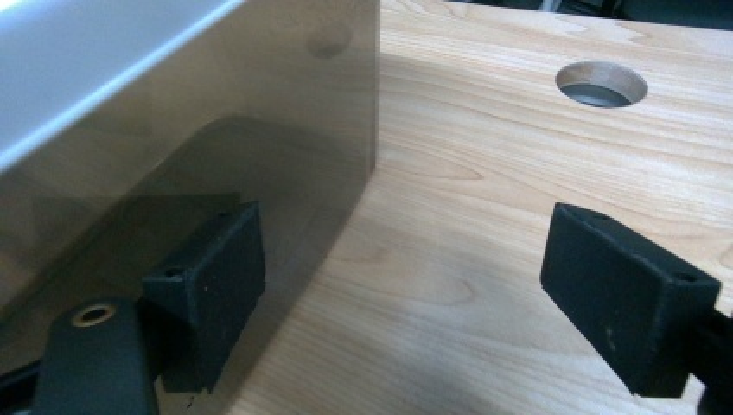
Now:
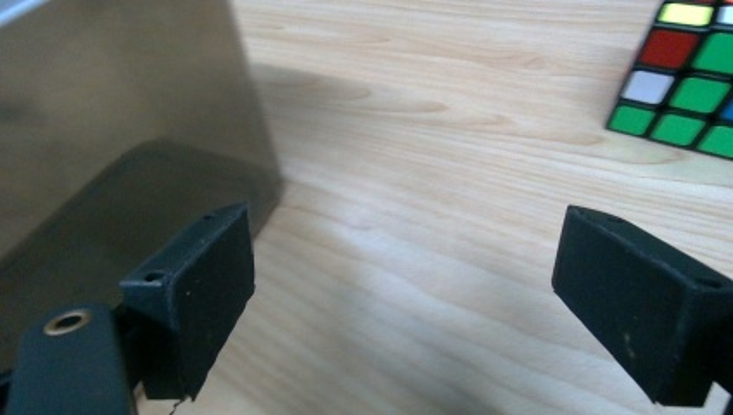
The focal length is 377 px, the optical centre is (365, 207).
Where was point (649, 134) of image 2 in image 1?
out of view
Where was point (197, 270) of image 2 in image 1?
on the gripper
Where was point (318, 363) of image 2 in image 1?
out of view
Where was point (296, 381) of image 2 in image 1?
out of view
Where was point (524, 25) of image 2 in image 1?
[686, 168]
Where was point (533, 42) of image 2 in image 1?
[714, 207]
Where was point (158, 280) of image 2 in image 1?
on the gripper
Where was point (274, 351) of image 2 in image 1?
out of view
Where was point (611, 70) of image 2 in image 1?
out of view
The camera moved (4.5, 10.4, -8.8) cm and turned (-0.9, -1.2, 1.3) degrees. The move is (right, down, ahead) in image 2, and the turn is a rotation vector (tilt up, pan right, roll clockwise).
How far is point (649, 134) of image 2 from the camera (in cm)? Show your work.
Same point in image 1: out of view, so can't triangulate
Estimated depth: about 18.0 cm
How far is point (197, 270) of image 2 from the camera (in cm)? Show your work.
Same point in image 1: it moves with the camera, so can't triangulate
Estimated depth: about 7.1 cm
